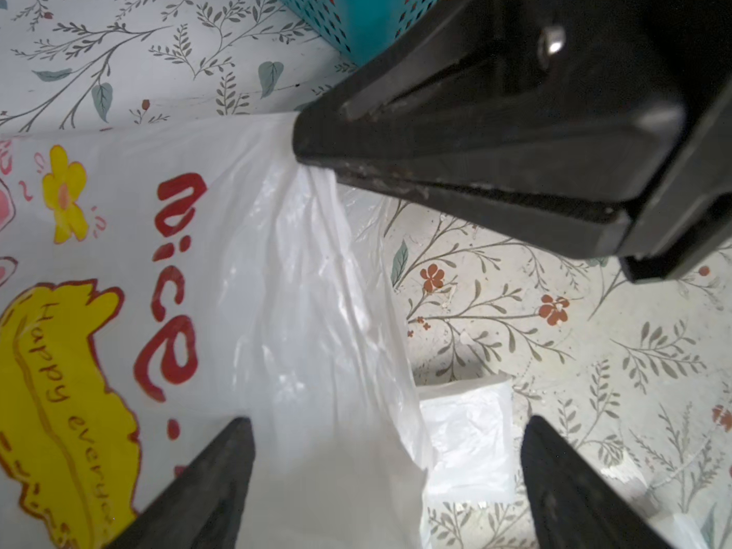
1. Do you know how far the fingertips are from the plastic bag at (127, 290)? Roughly is fine.
9 centimeters
